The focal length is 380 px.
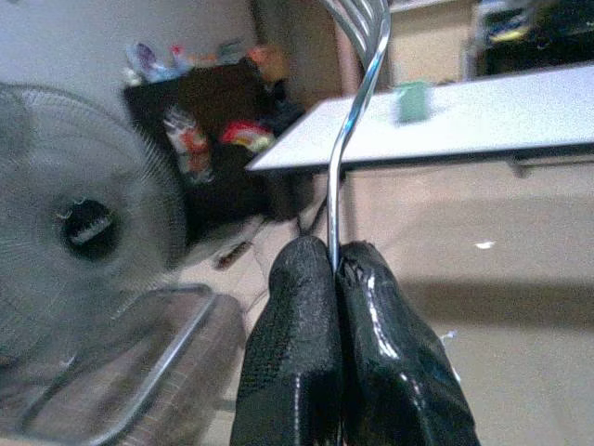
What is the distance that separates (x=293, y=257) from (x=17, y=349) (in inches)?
24.29

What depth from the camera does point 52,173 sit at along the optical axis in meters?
0.556

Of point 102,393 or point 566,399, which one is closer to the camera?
point 102,393

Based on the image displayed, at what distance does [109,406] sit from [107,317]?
0.480ft

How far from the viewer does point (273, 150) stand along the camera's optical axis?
816 millimetres

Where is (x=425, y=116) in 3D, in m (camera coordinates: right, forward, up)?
(0.277, 0.829, 0.234)

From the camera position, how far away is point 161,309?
80.9 cm

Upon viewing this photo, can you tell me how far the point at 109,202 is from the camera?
61.8cm

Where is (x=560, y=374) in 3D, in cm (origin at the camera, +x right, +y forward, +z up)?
(63.2, 91.3, -36.5)

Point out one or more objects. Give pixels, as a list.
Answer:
- metal fork [365, 89]

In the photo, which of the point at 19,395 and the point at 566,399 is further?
the point at 566,399

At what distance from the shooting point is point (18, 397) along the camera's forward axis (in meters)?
0.670

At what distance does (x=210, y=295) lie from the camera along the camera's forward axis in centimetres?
84.3

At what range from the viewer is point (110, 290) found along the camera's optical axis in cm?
63.2

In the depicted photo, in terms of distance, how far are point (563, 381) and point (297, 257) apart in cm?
109.3

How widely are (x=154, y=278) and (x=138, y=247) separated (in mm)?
85

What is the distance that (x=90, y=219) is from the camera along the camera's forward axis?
0.589 meters

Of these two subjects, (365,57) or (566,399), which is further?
(566,399)
